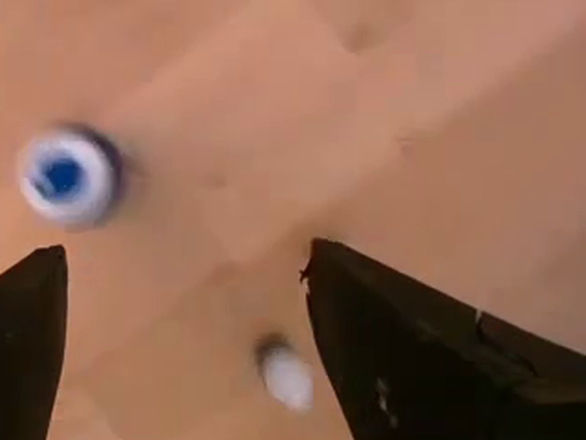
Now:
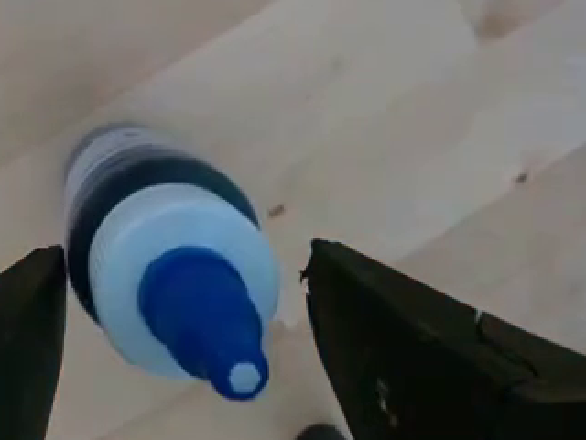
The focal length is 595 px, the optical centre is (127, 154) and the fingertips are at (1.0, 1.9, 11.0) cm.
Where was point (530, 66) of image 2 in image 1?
[394, 67]
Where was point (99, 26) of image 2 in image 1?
[84, 74]
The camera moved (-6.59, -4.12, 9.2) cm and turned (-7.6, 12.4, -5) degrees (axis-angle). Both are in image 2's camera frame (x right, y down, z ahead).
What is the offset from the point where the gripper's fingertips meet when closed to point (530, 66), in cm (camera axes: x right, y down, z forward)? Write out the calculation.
Match in image 1: (394, 67)
Lens distortion: small
Corrected for the turn = (394, 67) rotated by (7.6, -12.4, 5) degrees = (265, 11)
Parallax in x = 265 - 530 = -265 px
Pixels from centre = 265 - 127 = 138 px
Depth = (focal length * move right - pixels from centre * move ahead) / parallax = (595 * (-6.59) - 138 * 9.2) / (-265) = (-3921.05 - 1269.6) / (-265) = -5190.65 / (-265) = 19.6 cm
Right of the camera = (x - centre x) * depth / focal length = (530 - 127) * 19.6 / 595 = 13.3 cm
Down from the camera = (y - centre y) * depth / focal length = (66 - 154) * 19.6 / 595 = -2.9 cm
From the fingertips = (right, down, depth) - fingertips = (13.3, -2.9, 19.6) - (1.0, 1.9, 11.0) = (12.3, -4.8, 8.6) cm
Between the fingers? no
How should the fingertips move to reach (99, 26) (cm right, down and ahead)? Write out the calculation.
Match in image 1: (84, 74)
Lens distortion: small
Corrected for the turn = (84, 74) rotated by (7.6, -12.4, 5) degrees = (-41, -23)
Parallax in x = -41 - 99 = -140 px
Pixels from centre = -41 - 127 = -168 px
Depth = (focal length * move right - pixels from centre * move ahead) / parallax = (595 * (-6.59) - (-168) * 9.2) / (-140) = (-3921.05 - (-1545.6)) / (-140) = -2375.45 / (-140) = 17.0 cm
Right of the camera = (x - centre x) * depth / focal length = (99 - 127) * 17.0 / 595 = -0.8 cm
Down from the camera = (y - centre y) * depth / focal length = (26 - 154) * 17.0 / 595 = -3.7 cm
From the fingertips = (right, down, depth) - fingertips = (-0.8, -3.7, 17.0) - (1.0, 1.9, 11.0) = (-1.8, -5.6, 6.0) cm
Between the fingers? no
